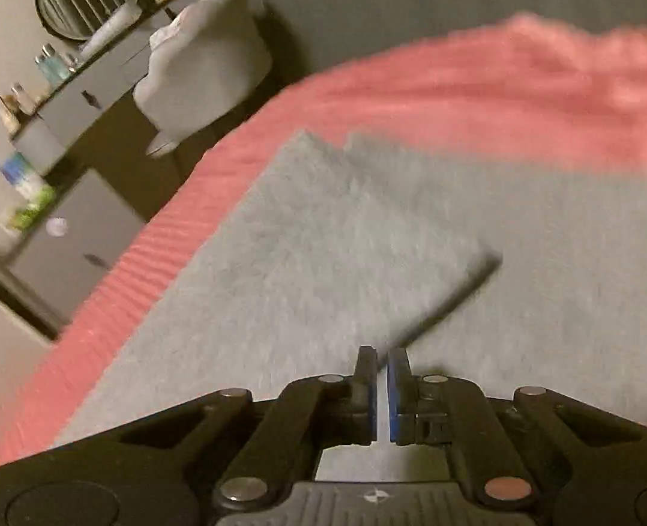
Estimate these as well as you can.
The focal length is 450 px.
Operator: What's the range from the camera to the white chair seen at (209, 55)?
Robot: It's about 111.1 cm away.
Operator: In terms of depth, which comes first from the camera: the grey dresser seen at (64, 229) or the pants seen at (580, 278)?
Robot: Pretty sure it's the pants.
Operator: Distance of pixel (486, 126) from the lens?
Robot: It's roughly 23.2 cm from the lens.
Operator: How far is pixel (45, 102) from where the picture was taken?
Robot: Roughly 110.0 cm.
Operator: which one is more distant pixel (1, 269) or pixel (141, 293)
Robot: Pixel (1, 269), by depth.
